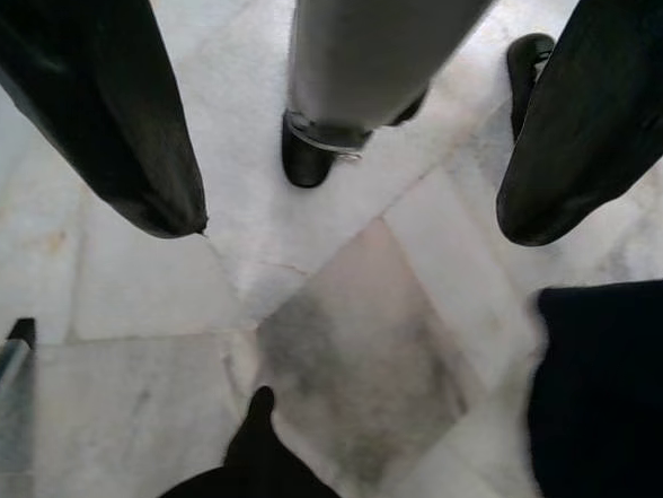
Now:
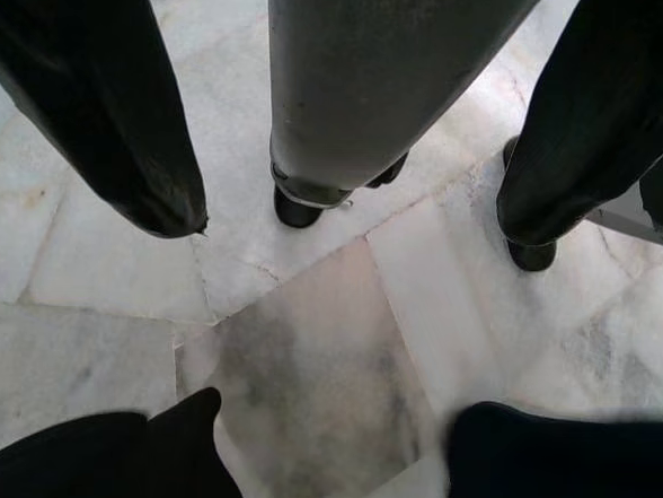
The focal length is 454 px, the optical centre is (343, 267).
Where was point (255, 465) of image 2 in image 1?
[318, 447]
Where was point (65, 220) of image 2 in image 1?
[91, 257]
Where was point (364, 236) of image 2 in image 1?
[381, 217]
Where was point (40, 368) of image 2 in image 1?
[102, 399]
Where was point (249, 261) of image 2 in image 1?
[275, 262]
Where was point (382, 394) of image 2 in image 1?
[423, 362]
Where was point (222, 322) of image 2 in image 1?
[261, 324]
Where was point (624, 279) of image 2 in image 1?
[636, 210]
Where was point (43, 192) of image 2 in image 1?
[63, 235]
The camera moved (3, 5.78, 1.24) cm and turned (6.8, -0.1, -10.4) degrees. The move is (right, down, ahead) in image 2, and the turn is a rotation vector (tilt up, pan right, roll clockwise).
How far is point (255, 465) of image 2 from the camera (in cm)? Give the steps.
Match in image 1: (318, 447)
Lens distortion: small
With the camera's turn undone = (318, 447) rotated by (-6.8, 0.1, 10.4) degrees = (278, 504)
Parallax in y = 504 − 465 = 39 px
Pixels from centre = 504 − 267 = 237 px
Depth = (focal length × move down − pixels from centre × move ahead) / parallax = (454 × 5.78 − 237 × 1.24) / 39 = (2624.12 − 293.88) / 39 = 2330.24 / 39 = 59.7 cm
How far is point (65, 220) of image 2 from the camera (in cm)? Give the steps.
Match in image 1: (91, 257)
Lens distortion: small
With the camera's turn undone = (91, 257) rotated by (-6.8, 0.1, 10.4) degrees = (93, 265)
Parallax in y = 265 − 220 = 45 px
Pixels from centre = 265 − 267 = -2 px
Depth = (focal length × move down − pixels from centre × move ahead) / parallax = (454 × 5.78 − (-2) × 1.24) / 45 = (2624.12 − (-2.48)) / 45 = 2626.6 / 45 = 58.4 cm
